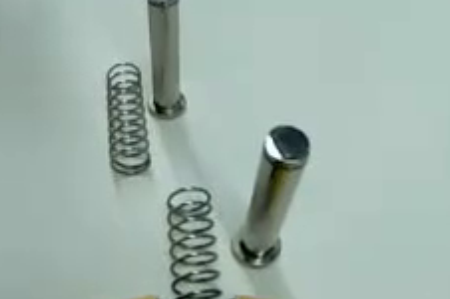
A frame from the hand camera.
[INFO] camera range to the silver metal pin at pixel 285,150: 9.7 cm
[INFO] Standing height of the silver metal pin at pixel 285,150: 5.8 cm
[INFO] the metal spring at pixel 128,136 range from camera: 16.8 cm
